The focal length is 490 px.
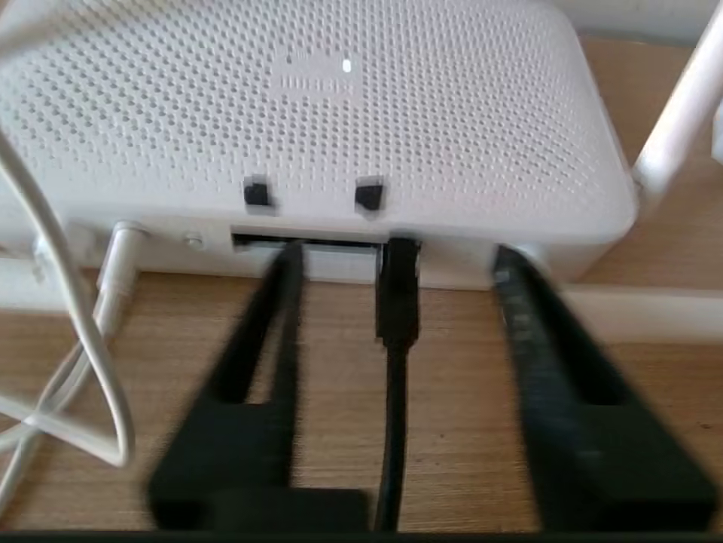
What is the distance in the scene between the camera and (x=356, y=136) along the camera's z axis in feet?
0.443

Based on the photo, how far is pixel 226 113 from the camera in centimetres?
13.5

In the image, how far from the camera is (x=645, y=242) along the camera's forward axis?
0.191m

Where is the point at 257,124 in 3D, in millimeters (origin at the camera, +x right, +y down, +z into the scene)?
(-28, -40, 134)

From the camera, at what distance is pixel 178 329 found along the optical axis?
0.490 ft

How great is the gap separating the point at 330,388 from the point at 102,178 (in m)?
0.084

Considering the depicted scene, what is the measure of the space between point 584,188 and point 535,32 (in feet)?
0.225

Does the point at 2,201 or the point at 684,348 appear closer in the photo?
the point at 2,201

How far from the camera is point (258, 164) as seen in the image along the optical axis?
0.417 ft

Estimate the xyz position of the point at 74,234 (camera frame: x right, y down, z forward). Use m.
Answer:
(-0.075, -0.010, 0.128)

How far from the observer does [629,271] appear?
0.600ft

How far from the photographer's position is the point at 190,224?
12.4cm

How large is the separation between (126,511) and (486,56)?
16.8cm

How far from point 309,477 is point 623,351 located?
111 mm

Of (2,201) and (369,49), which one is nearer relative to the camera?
(2,201)

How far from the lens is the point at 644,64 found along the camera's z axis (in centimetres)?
25.4

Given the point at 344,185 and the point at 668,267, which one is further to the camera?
the point at 668,267

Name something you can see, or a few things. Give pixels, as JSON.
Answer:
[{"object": "black ethernet cable", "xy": [398, 295]}]
